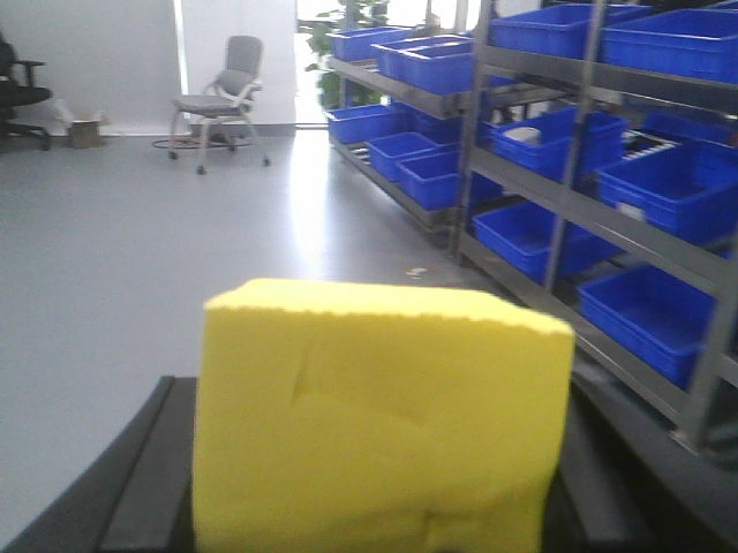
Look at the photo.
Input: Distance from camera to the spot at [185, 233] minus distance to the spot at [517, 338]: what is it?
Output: 273cm
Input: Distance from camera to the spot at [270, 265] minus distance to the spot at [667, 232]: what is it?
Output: 91cm
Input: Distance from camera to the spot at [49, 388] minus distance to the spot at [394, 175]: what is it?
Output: -134cm
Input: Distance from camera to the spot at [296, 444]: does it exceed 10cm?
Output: No
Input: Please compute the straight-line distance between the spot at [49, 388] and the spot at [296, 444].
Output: 184cm
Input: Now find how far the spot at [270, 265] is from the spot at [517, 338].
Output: 246cm
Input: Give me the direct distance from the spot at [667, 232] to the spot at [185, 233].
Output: 210cm
